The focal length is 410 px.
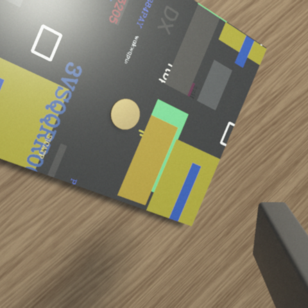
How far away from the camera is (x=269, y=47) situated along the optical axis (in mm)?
297

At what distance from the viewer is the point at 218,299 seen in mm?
316

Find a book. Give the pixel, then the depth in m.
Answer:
[70, 84], 0.228 m

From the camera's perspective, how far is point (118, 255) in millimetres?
274

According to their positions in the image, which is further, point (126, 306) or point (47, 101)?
point (126, 306)

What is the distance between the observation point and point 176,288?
11.72 inches

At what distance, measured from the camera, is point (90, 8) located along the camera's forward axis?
0.226 meters

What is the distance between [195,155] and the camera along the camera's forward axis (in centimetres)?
27.0

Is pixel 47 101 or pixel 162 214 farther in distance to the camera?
pixel 162 214

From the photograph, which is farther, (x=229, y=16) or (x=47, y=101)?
(x=229, y=16)

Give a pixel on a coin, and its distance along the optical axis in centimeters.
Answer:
(124, 114), 24.3 centimeters

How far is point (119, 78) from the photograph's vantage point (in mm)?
240

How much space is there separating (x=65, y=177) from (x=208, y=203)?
111 mm

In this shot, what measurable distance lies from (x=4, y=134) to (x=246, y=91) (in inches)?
6.23

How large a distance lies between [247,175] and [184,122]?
0.076 meters

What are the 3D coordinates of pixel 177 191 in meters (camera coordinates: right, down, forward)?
(0.015, 0.025, 0.269)

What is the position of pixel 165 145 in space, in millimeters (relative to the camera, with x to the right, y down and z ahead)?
(8, -5, 260)

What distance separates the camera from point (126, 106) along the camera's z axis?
242 mm

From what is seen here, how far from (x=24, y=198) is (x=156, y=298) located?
12.0 centimetres
